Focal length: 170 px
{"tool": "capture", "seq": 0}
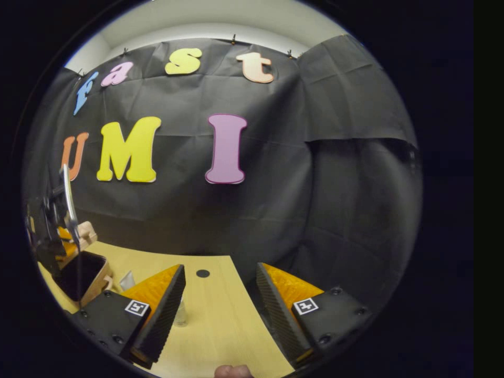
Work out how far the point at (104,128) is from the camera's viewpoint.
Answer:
about 21.4 inches
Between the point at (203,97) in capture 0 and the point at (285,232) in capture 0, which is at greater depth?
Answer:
the point at (285,232) in capture 0
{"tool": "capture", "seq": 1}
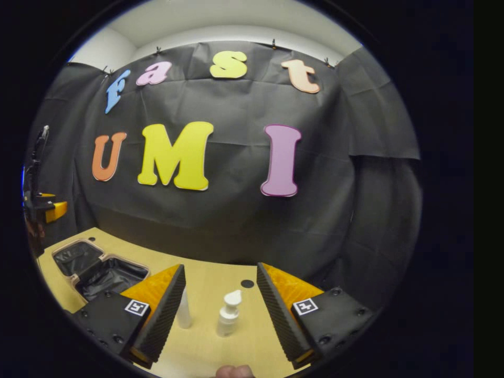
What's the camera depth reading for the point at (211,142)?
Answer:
about 27.8 inches
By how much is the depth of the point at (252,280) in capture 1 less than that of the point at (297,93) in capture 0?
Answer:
8.1 inches
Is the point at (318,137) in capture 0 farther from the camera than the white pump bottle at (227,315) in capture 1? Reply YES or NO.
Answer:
YES
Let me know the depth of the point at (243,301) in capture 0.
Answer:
about 19.1 inches
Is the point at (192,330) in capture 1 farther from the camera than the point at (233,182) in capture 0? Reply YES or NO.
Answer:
NO
